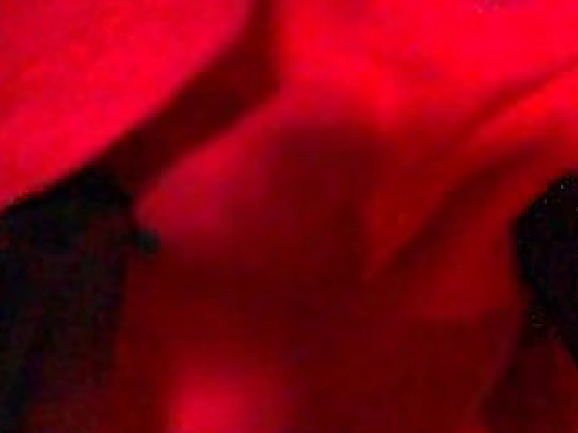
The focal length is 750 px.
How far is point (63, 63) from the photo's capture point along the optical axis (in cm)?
7.9

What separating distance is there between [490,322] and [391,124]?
0.032m

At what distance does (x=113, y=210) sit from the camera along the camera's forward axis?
8.3 cm

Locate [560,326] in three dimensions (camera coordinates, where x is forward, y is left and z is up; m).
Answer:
(0.093, -0.033, -0.013)

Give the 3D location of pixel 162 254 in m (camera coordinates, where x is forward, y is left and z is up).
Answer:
(0.093, 0.016, -0.005)

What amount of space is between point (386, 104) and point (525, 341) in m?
0.041

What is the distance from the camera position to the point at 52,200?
7.8cm

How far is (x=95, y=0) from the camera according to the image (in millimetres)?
78

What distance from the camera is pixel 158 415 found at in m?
0.101

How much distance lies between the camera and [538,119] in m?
0.089

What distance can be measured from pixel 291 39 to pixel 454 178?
0.026 metres

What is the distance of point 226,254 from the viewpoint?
0.092m

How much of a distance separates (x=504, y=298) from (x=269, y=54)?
0.045 m

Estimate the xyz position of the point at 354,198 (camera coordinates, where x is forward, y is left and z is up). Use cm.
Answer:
(8.8, -0.8, 0.2)

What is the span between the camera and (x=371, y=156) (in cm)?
8.5

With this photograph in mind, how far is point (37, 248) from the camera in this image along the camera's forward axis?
72 millimetres

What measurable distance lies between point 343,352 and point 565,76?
0.044 metres

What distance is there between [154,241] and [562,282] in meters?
0.049

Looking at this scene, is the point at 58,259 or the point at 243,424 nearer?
the point at 58,259

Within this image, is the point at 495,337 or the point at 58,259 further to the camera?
the point at 495,337
